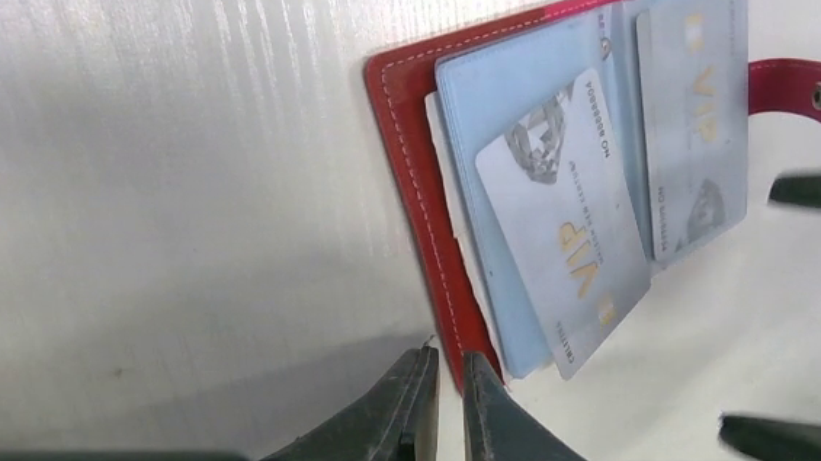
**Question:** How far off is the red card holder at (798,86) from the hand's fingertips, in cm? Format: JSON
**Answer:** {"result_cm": 18.1}

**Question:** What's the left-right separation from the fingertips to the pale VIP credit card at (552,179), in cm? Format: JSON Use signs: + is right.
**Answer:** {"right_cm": 3.3}

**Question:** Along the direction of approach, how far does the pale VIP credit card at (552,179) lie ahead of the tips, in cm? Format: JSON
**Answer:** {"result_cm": 5.5}

